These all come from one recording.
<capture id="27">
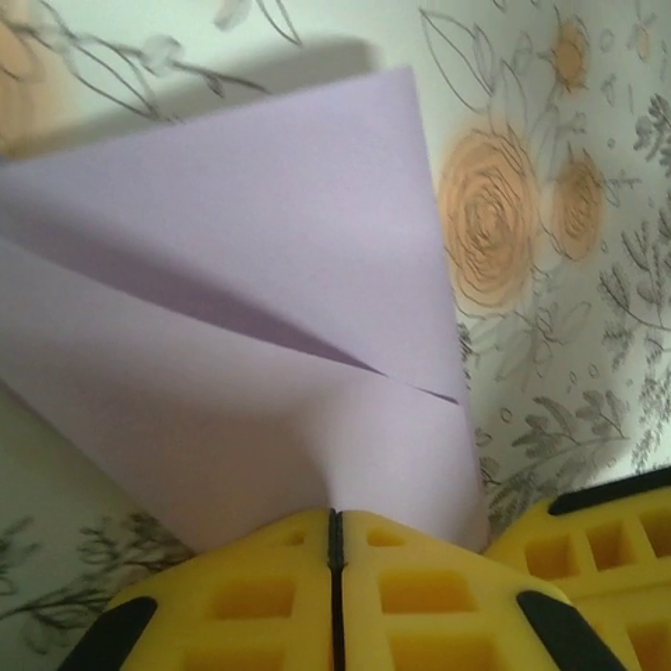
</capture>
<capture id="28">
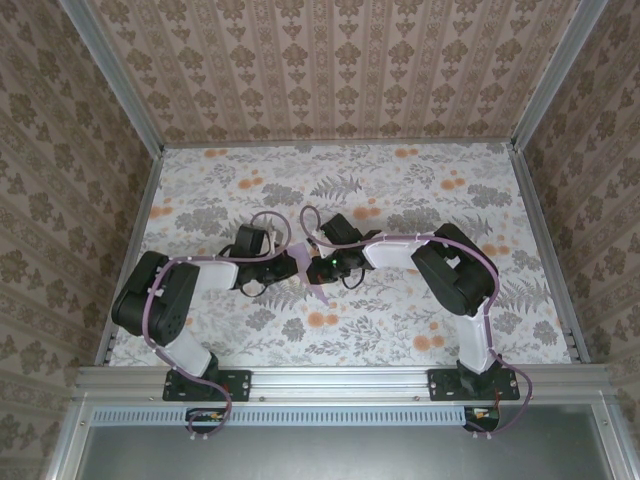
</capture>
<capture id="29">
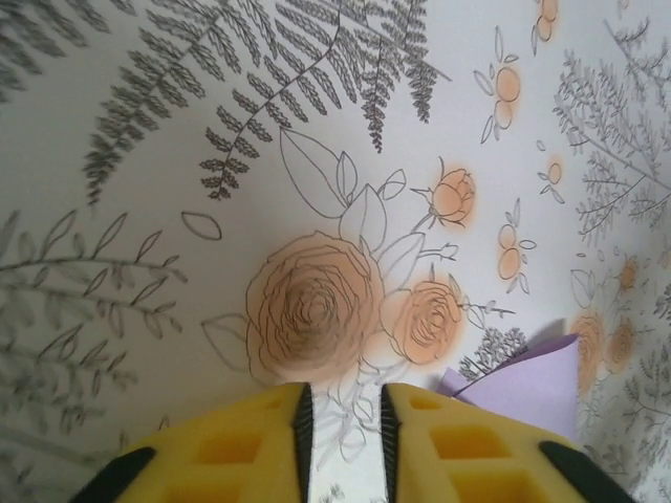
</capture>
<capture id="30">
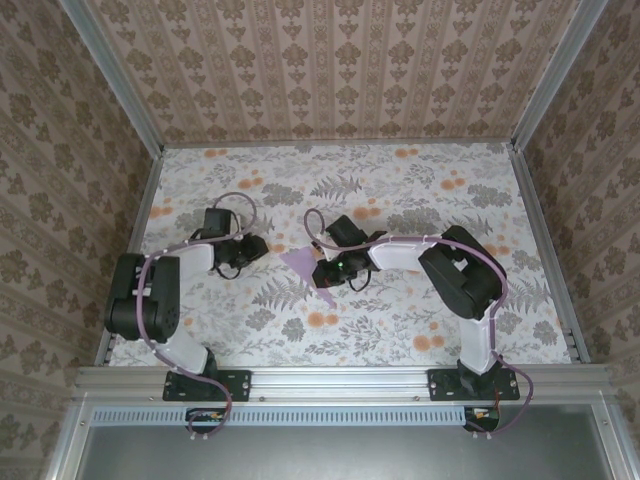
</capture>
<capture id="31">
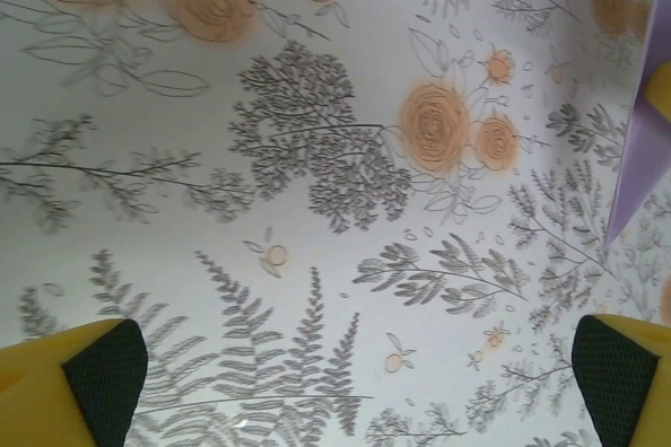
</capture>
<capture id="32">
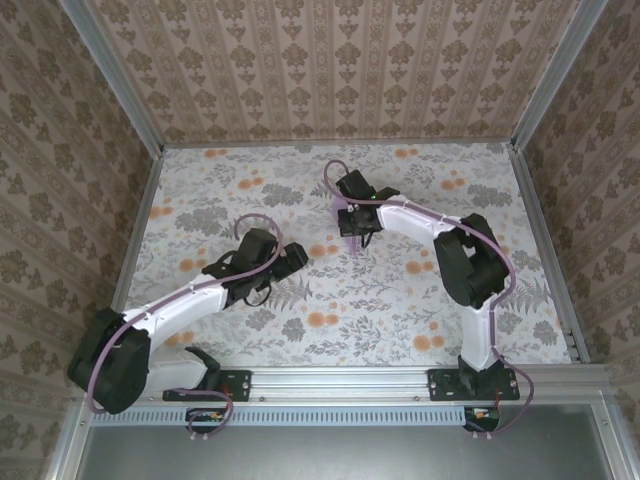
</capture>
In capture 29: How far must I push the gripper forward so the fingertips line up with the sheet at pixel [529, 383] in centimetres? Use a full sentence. The along-axis distance from the fingertips to the sheet at pixel [529, 383] works out to 5.4 cm.
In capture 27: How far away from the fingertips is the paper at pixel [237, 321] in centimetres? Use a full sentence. Distance from the claw tips to the paper at pixel [237, 321] is estimated at 4.2 cm.
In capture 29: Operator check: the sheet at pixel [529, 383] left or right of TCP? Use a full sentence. For alignment with the sheet at pixel [529, 383], the direction of travel is right.
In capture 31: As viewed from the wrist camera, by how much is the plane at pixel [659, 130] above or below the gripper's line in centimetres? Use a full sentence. In the tool frame, the plane at pixel [659, 130]'s up/down displacement from the approach line is 0.2 cm up.
